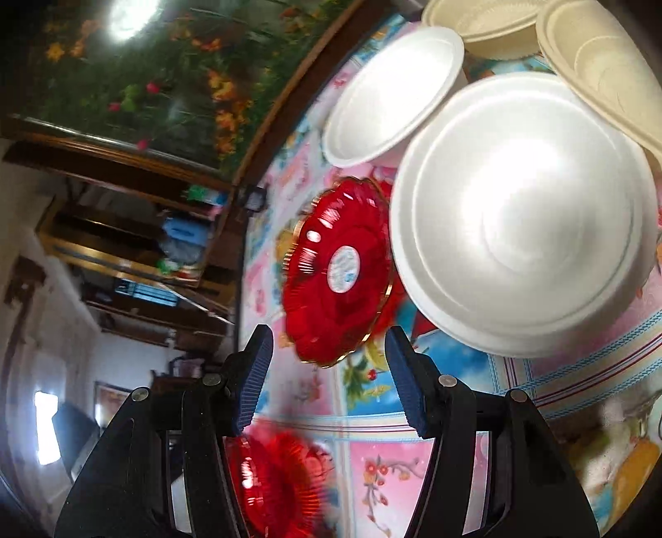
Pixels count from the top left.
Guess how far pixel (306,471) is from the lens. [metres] 0.201 meters
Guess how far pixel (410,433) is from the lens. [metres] 0.131 meters
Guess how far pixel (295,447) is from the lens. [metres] 0.227 meters
